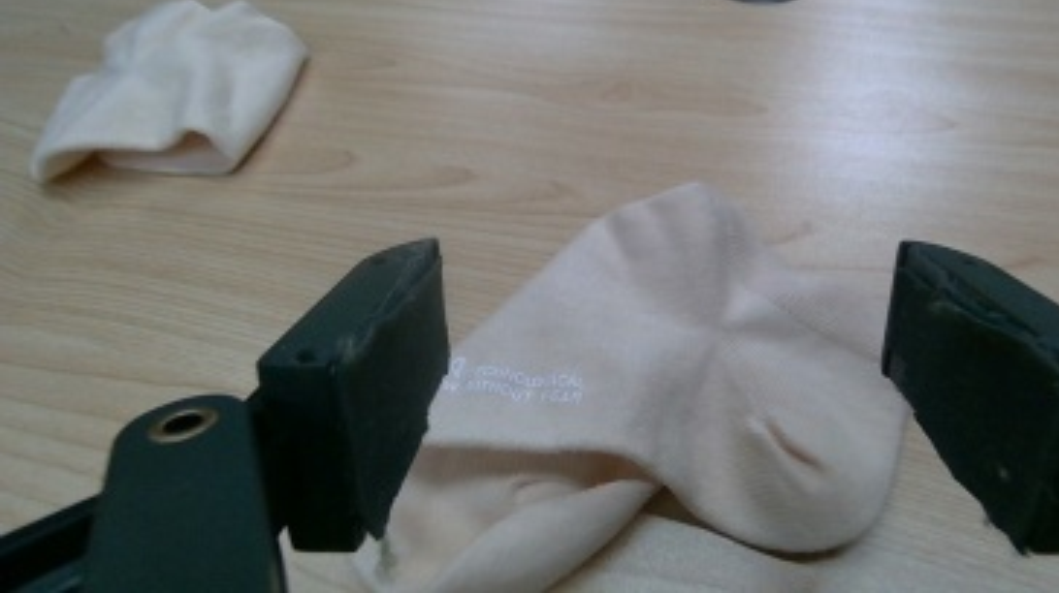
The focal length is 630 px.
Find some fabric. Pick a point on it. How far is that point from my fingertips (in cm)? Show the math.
Where the fingertips would meet: pixel (665, 280), depth: about 11.2 cm
Fabric: pixel (173, 109), depth: about 23.7 cm
Forward = object depth - fingertip depth = 23.7 - 11.2 = 12.5 cm
Right of the fingertips: about -17.6 cm
Down from the fingertips: about -5.7 cm
Straight-line distance = sqrt(forward^2 + right^2 + down^2) = sqrt(12.5^2 + (-17.6)^2 + (-5.7)^2) = 22.3 cm
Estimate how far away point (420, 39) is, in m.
0.296
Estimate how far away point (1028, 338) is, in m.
0.069
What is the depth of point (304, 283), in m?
0.199
